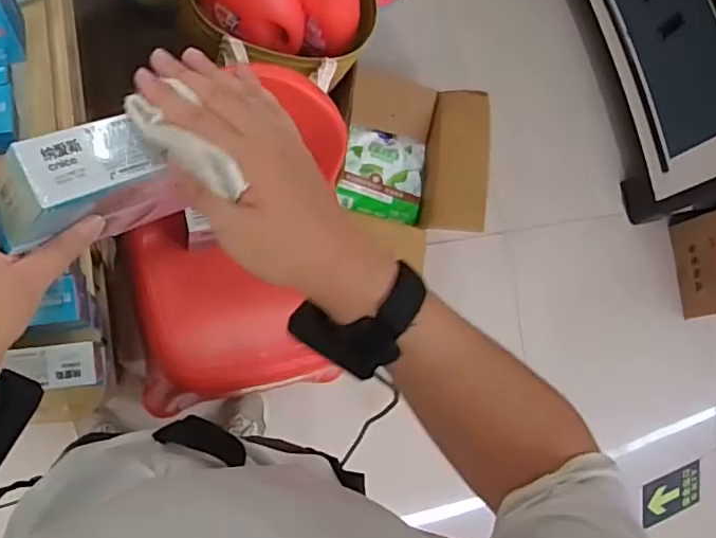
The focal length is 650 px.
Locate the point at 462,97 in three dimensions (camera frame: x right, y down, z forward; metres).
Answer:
(0.245, -0.360, 1.381)

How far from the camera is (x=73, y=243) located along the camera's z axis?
36.6cm

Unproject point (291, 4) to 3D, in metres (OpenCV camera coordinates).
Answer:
(-0.087, -0.435, 1.019)

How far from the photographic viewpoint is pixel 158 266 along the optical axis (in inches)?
34.45

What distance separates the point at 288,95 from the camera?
0.815m

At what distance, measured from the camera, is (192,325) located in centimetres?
87.3

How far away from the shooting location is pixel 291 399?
1461 mm

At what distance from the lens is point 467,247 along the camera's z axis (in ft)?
6.277

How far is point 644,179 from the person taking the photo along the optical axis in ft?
5.838

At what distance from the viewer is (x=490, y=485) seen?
0.430 m

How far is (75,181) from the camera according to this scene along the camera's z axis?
32.3cm
